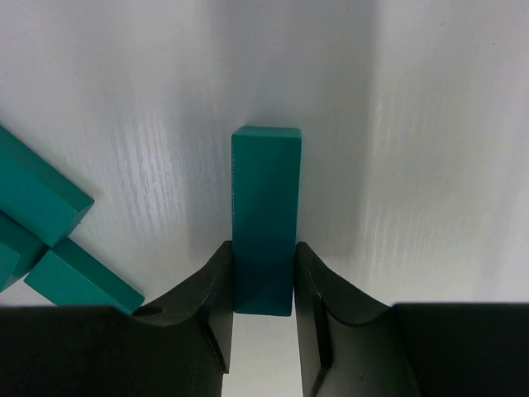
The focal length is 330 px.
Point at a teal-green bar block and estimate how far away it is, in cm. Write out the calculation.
Pixel: (265, 153)
Endpoints: (232, 221), (296, 221)
Apparent span = 296 - 232 = 64 px
True span ≈ 2.4 cm
Distance from the camera = focal length · true span / apparent span = 330 · 2.4 / 64 = 12.4 cm
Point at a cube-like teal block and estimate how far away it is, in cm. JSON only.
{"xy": [67, 276], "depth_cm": 15.0}
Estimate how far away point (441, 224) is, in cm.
14.4
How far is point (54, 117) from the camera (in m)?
0.14
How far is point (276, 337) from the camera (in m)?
0.17
